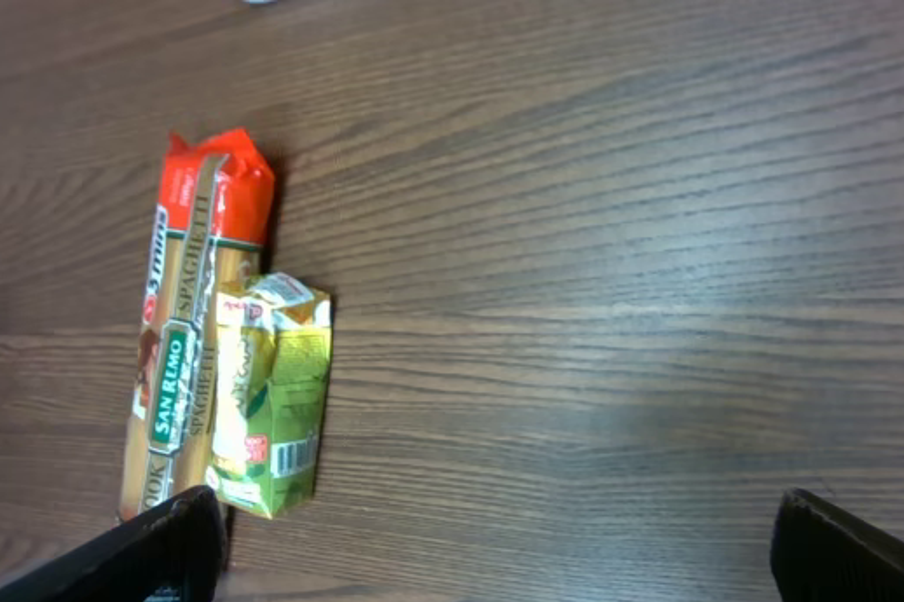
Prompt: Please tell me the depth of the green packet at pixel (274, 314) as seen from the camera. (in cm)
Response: 32.2

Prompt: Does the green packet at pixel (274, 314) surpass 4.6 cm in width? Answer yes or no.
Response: Yes.

